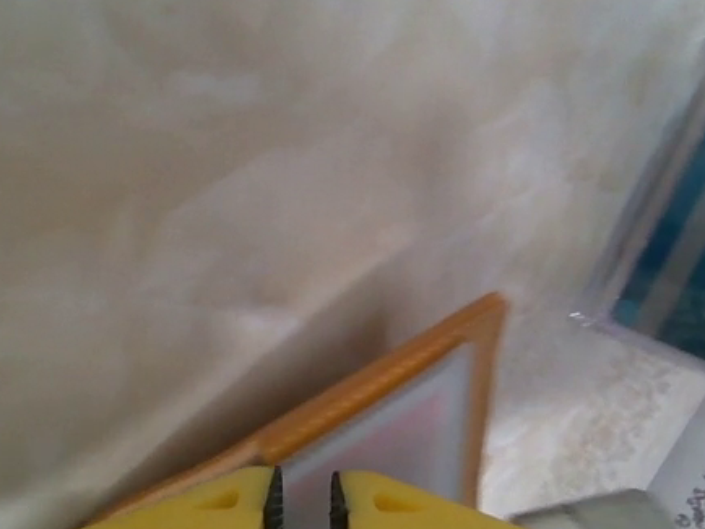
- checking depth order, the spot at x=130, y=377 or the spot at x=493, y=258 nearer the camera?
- the spot at x=130, y=377
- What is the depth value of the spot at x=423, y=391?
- 12.4 centimetres
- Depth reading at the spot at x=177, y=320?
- 9.4 centimetres
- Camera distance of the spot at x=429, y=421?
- 13.1 centimetres
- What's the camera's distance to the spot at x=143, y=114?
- 7.5 centimetres
